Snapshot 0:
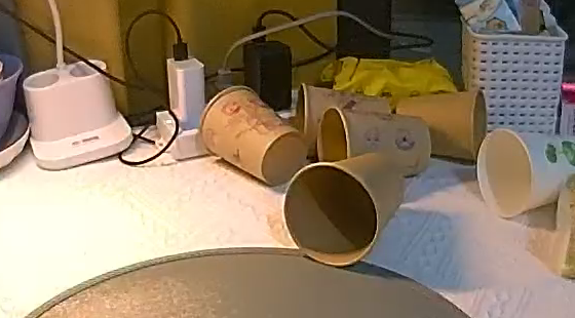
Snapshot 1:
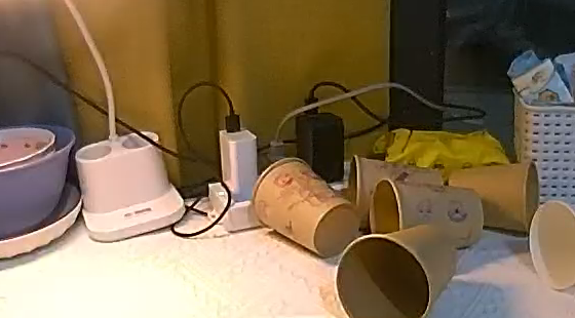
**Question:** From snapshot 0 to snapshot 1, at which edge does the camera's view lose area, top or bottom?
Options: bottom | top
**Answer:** bottom

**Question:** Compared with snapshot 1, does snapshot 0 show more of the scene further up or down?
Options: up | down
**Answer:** down

